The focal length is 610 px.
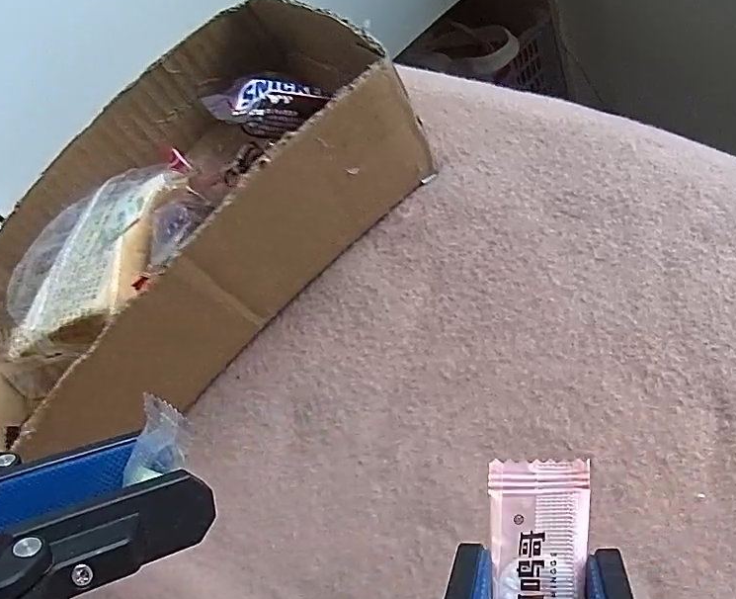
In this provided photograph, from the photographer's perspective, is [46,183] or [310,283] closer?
[310,283]

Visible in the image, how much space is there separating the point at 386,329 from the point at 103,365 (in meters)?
0.108

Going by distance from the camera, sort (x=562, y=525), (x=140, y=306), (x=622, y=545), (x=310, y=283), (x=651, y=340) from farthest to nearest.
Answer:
(x=310, y=283) → (x=140, y=306) → (x=651, y=340) → (x=622, y=545) → (x=562, y=525)

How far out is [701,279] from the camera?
0.602 feet

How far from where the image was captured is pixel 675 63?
2.063 feet

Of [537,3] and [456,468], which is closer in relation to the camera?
[456,468]

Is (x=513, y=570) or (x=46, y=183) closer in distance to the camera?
(x=513, y=570)

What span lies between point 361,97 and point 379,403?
0.365 feet

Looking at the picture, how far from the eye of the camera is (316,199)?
0.231 metres

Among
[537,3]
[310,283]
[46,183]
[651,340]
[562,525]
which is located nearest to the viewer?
[562,525]

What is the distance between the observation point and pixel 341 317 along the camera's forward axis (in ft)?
0.789

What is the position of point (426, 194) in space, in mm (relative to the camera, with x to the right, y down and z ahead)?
(23, -45, 255)

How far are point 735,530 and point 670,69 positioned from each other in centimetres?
66.6

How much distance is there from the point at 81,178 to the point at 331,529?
0.815 feet

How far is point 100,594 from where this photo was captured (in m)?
0.227

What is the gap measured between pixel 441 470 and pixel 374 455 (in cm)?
2.5

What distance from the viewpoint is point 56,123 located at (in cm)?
36.7

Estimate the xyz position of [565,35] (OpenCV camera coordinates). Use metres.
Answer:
(0.237, -0.363, 0.733)

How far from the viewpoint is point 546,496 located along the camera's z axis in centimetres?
10.6

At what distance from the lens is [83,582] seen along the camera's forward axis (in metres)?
0.110

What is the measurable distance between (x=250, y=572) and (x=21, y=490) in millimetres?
101

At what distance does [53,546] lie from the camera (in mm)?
110

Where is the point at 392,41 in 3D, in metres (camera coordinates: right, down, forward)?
(0.011, -0.247, 0.547)
